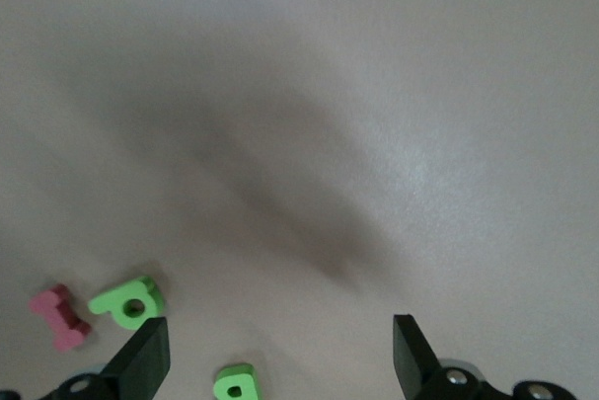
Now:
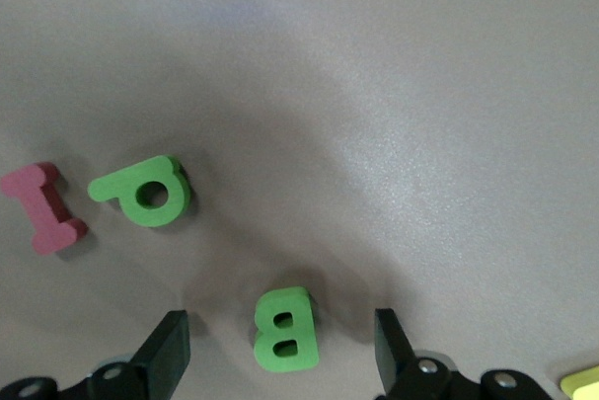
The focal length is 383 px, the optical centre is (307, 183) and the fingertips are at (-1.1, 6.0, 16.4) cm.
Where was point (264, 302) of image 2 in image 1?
[220, 378]
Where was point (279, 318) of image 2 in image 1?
[231, 390]
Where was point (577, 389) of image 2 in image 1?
out of view
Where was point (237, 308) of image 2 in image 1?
[200, 382]
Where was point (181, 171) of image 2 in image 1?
[155, 288]
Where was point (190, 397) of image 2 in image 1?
out of view
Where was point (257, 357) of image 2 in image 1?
out of view
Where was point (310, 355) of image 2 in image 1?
out of view
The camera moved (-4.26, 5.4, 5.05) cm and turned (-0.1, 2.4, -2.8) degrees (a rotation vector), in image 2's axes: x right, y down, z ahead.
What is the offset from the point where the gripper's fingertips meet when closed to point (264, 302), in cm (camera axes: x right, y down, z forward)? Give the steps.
In image 1: (220, 378)
Lens distortion: small
Corrected for the turn = (220, 378) rotated by (0.1, -2.4, 2.8) degrees = (193, 374)
Parallax in y = 374 - 302 = 72 px
Pixels from centre = 374 - 183 = 191 px
Depth = (focal length * move down - pixels from centre * move ahead) / parallax = (383 * 5.4 - 191 * 5.05) / 72 = (2068.2 - 964.55) / 72 = 1103.65 / 72 = 15.3 cm
Right of the camera = (x - centre x) * depth / focal length = (264 - 307) * 15.3 / 383 = -1.7 cm
Down from the camera = (y - centre y) * depth / focal length = (302 - 183) * 15.3 / 383 = 4.8 cm
Offset = (right, down, depth) - fingertips = (-1.7, 4.8, 15.3) - (-1.1, 6.0, 16.4) = (-0.6, -1.2, -1.1) cm
Would the fingertips close on that exact spot? maybe
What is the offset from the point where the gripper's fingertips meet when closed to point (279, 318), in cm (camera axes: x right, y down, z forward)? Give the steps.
In image 1: (231, 390)
Lens distortion: small
Corrected for the turn = (231, 390) rotated by (0.1, -2.4, 2.8) degrees = (204, 387)
Parallax in x = 204 - 279 = -75 px
Pixels from centre = 204 - 307 = -103 px
Depth = (focal length * move right - pixels from centre * move ahead) / parallax = (383 * (-4.26) - (-103) * 5.05) / (-75) = (-1631.58 - (-520.15)) / (-75) = -1111.43 / (-75) = 14.8 cm
Right of the camera = (x - centre x) * depth / focal length = (279 - 307) * 14.8 / 383 = -1.1 cm
Down from the camera = (y - centre y) * depth / focal length = (318 - 183) * 14.8 / 383 = 5.2 cm
Offset = (right, down, depth) - fingertips = (-1.1, 5.2, 14.8) - (-1.1, 6.0, 16.4) = (0.0, -0.8, -1.6) cm
Would the fingertips close on that exact spot? yes
